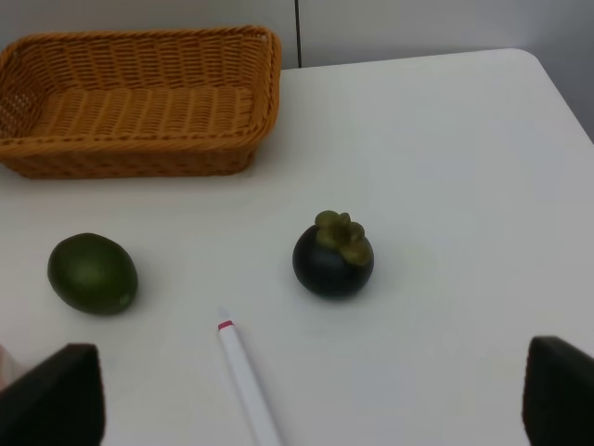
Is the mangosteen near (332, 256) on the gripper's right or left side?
It's right for the mangosteen near (332, 256).
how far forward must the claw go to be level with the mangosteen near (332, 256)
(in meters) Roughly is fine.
Still 0.27 m.
